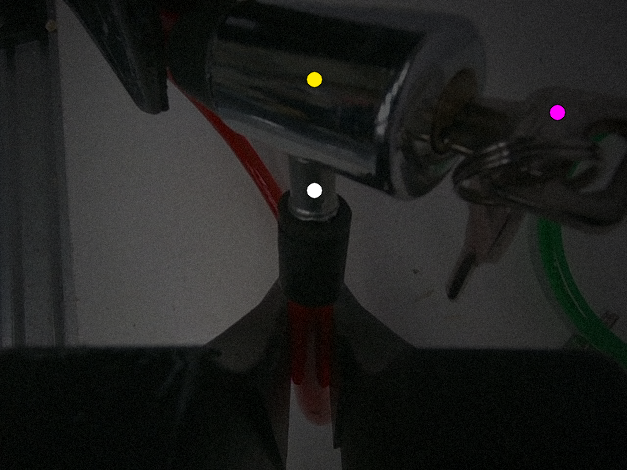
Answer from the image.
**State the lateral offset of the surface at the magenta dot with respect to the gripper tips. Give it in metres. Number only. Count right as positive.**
+0.036

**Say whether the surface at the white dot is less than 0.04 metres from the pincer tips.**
no

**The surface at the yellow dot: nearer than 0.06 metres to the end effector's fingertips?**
no

